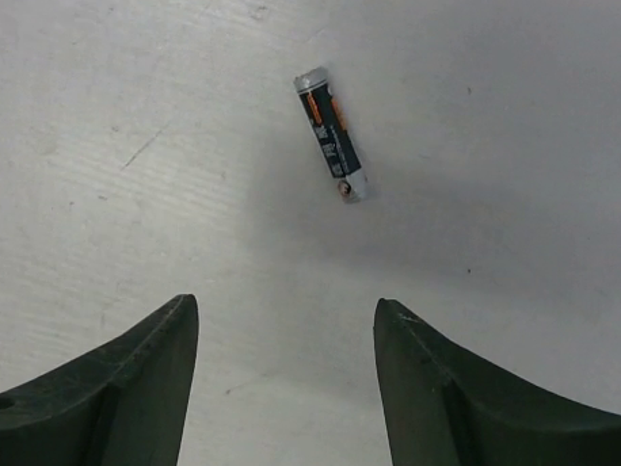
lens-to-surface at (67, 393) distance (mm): 79
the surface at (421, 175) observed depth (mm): 174
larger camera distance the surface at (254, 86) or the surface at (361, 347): surface at (361, 347)
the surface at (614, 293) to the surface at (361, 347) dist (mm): 90
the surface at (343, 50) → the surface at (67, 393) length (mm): 123
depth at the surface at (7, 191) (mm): 186
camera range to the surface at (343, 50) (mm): 161
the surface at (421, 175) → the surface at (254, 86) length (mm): 60
